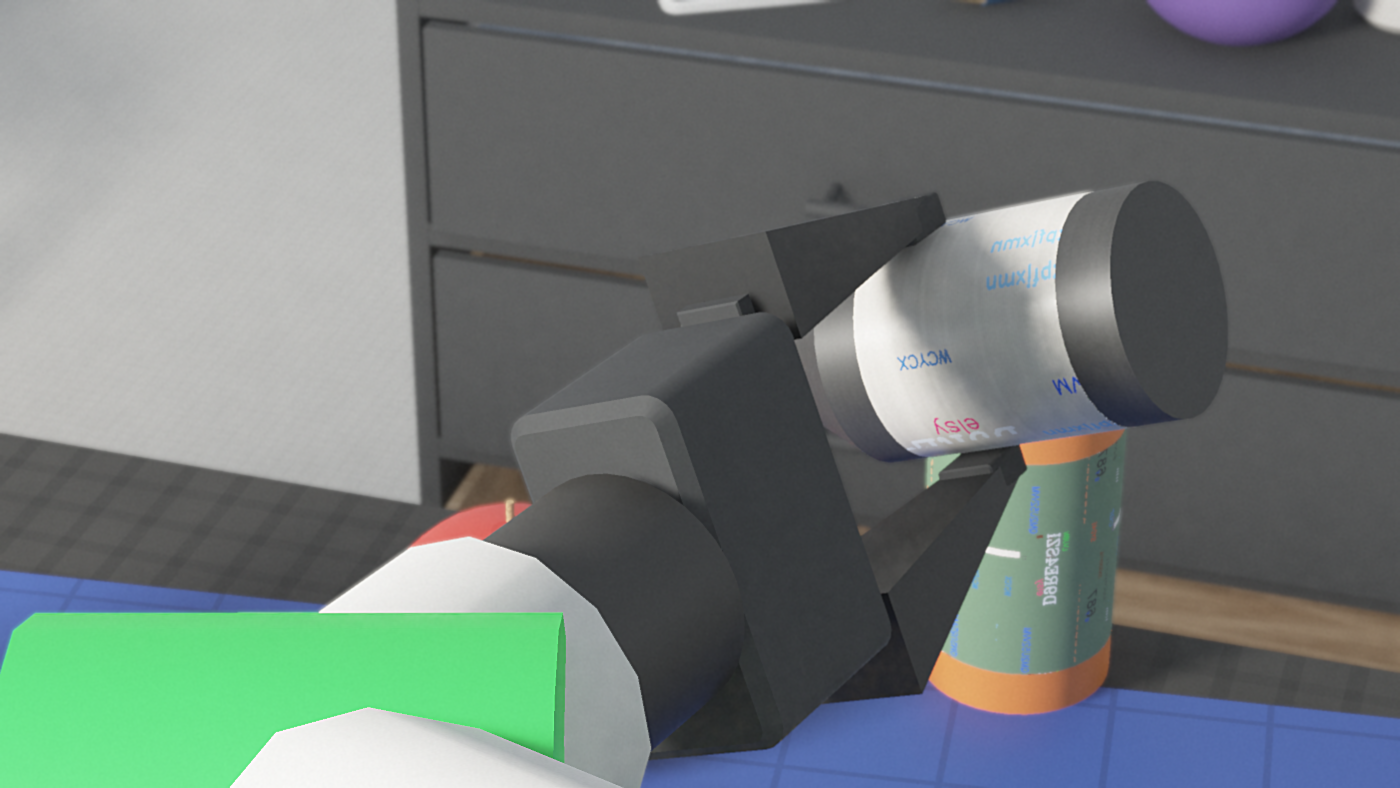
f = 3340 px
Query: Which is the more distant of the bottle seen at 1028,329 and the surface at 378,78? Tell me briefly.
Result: The farther one is the surface at 378,78.
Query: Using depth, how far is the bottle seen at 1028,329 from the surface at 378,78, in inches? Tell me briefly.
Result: They're about 106.7 inches apart.
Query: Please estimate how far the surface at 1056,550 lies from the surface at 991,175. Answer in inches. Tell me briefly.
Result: Roughly 38.7 inches in a straight line.
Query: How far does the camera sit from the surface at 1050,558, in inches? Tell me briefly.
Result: It's roughly 39.6 inches from the lens.
